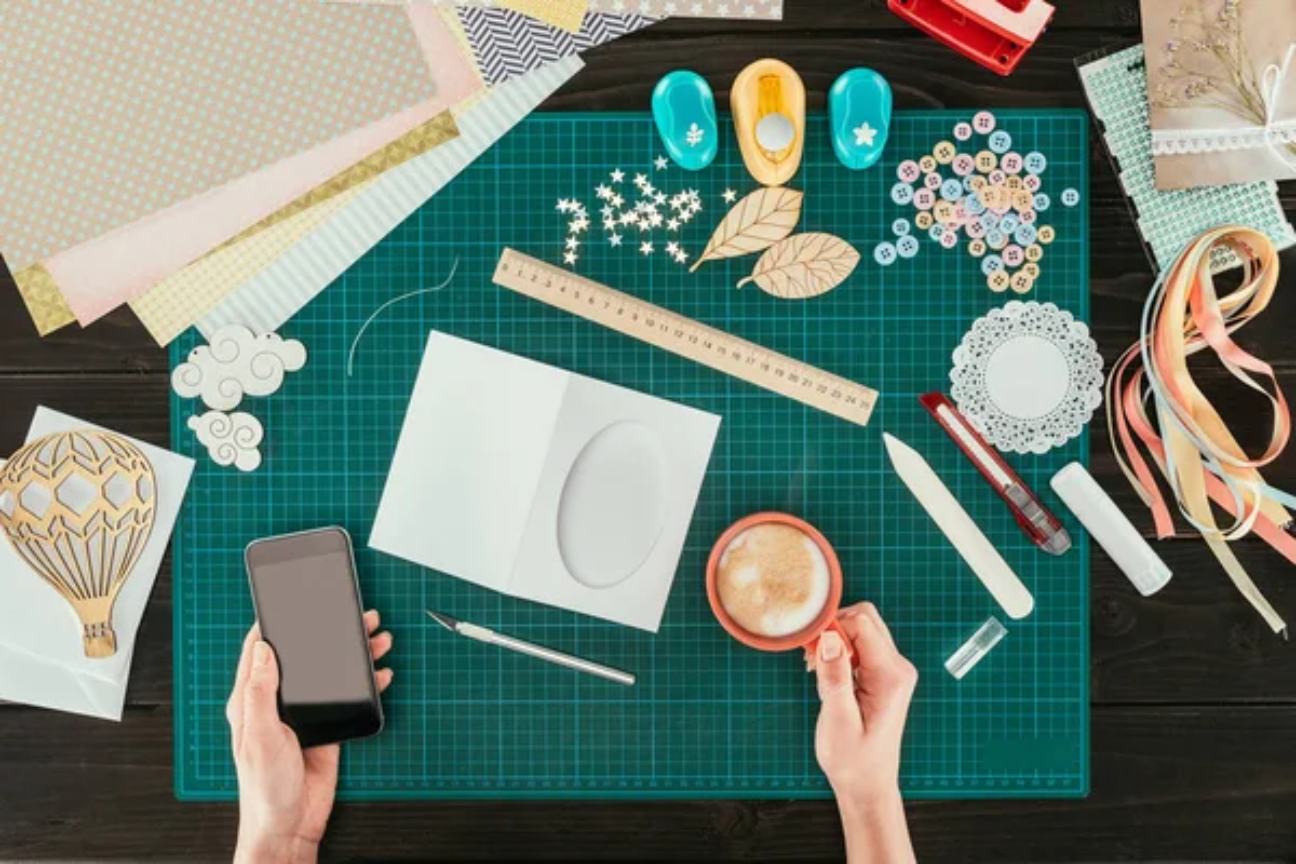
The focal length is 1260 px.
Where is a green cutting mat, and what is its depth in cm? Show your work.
Location: (754, 467)
Opposite edges: (178, 538), (1085, 454)
Apparent size = √((1085 − 178)² + (538 − 454)²) = 911 px
Physical size ≈ 59.7 cm
Depth = focal length × physical size ÷ apparent size = 1260 × 59.7 ÷ 911 = 82.6 cm
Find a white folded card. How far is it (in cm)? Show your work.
Location: (543, 484)
Opposite edges: (400, 441), (685, 528)
Apparent size = √((685 − 400)² + (528 − 441)²) = 298 px
Physical size ≈ 19.4 cm
Depth = focal length × physical size ÷ apparent size = 1260 × 19.4 ÷ 298 = 82.0 cm
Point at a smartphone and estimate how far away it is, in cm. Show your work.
Location: (316, 633)
Opposite edges: (292, 534), (342, 739)
Apparent size = √((342 − 292)² + (739 − 534)²) = 211 px
Physical size ≈ 13.7 cm
Depth = focal length × physical size ÷ apparent size = 1260 × 13.7 ÷ 211 = 81.8 cm
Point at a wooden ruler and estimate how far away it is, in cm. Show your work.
Location: (685, 335)
Opposite edges: (500, 266), (871, 409)
Apparent size = √((871 − 500)² + (409 − 266)²) = 398 px
Physical size ≈ 25.9 cm
Depth = focal length × physical size ÷ apparent size = 1260 × 25.9 ÷ 398 = 82.0 cm
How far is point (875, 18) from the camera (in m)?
0.82
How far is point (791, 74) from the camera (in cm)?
79.8
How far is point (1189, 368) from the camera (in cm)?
82.7
